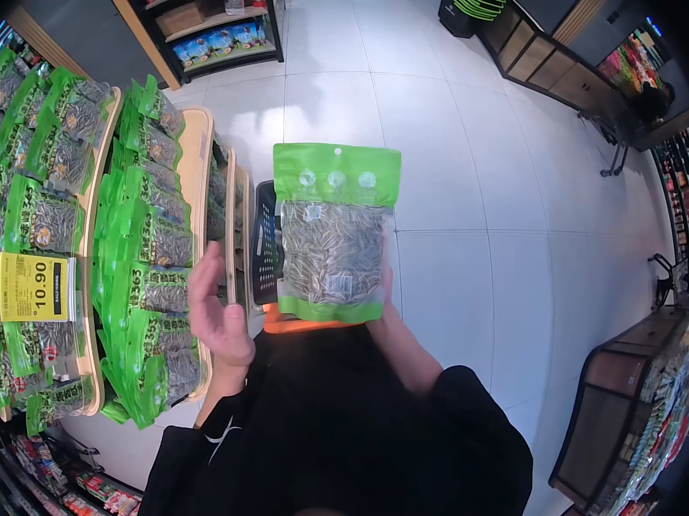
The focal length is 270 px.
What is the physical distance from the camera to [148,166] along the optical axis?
59.4 centimetres

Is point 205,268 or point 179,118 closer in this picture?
point 205,268

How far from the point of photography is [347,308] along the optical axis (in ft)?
1.16

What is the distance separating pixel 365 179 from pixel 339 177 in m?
0.04

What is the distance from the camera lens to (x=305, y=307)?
35.6 cm

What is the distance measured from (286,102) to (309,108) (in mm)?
177

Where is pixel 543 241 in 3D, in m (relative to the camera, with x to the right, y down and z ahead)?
(1.498, -0.138, 1.580)

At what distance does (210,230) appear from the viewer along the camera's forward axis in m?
0.92

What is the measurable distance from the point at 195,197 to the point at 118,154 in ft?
0.98

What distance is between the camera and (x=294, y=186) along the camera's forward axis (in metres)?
0.36

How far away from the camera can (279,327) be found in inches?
20.86

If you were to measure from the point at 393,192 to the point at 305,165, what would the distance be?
130 mm

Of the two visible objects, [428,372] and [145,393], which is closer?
[428,372]

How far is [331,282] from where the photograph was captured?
349mm

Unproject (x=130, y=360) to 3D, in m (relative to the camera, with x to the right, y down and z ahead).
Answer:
(-0.508, 0.243, 0.445)

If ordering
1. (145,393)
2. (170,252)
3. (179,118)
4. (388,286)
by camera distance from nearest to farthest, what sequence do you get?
(388,286)
(145,393)
(170,252)
(179,118)

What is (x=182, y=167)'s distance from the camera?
2.456ft

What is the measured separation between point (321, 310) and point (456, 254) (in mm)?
1374

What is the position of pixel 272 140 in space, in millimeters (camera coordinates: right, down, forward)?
(-444, -749, 1514)

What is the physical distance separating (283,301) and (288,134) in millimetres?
1434

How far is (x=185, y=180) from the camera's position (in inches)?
29.05

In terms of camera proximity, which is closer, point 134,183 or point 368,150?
point 368,150

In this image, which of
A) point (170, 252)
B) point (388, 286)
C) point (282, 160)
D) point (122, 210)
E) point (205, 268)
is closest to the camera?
point (205, 268)
